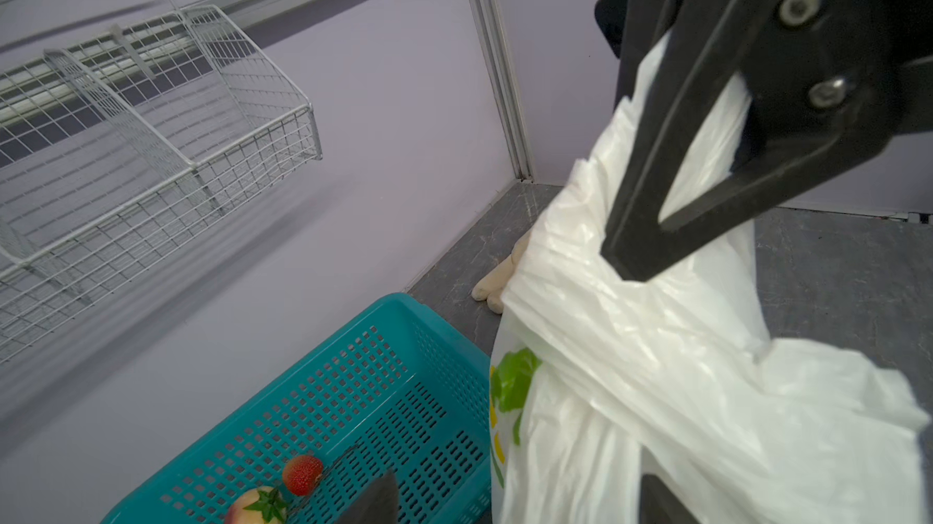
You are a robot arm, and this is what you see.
If someone blew on the strawberry seen at (255, 516) from the side facing away from the middle of the photo, which way would it drift in the image, left or right?
Right
From the camera's view, is it false that the strawberry seen at (255, 516) is to the right of the gripper?
Yes
If this photo were printed on thin paper and viewed from the front, which side would the plastic bag seen at (774, 429) be on, left or right?
Right
